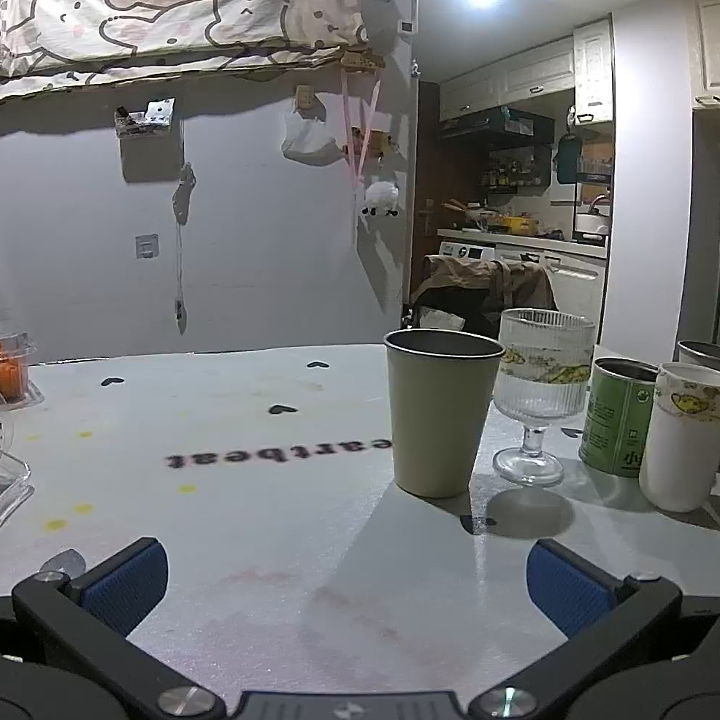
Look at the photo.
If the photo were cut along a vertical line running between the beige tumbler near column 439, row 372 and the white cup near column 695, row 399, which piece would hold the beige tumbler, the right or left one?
left
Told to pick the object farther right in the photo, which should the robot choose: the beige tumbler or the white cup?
the white cup
